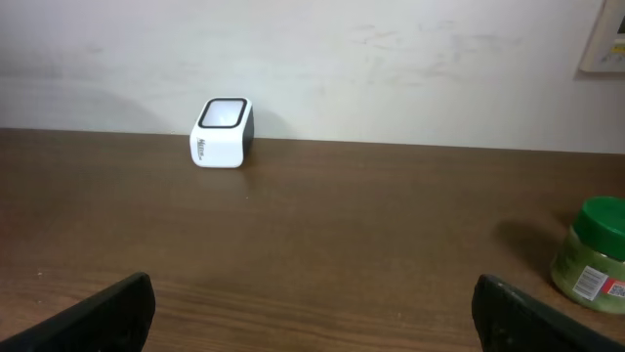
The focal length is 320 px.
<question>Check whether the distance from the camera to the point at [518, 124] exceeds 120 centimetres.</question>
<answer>No.</answer>
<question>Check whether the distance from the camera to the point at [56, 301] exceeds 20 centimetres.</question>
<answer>Yes.</answer>
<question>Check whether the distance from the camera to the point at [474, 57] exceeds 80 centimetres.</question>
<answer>No.</answer>
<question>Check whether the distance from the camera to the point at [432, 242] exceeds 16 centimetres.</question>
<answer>Yes.</answer>
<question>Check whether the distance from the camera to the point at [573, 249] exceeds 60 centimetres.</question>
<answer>No.</answer>
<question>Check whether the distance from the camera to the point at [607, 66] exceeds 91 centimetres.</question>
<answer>No.</answer>
